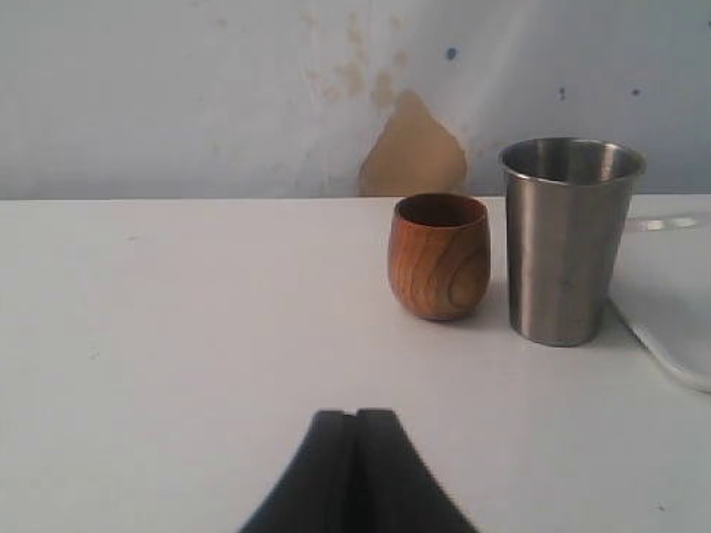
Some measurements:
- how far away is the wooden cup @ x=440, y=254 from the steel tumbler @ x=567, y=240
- Close to 82mm.
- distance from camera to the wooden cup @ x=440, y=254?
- I'd estimate 475mm.
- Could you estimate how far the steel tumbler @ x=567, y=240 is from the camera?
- 435mm, roughly.
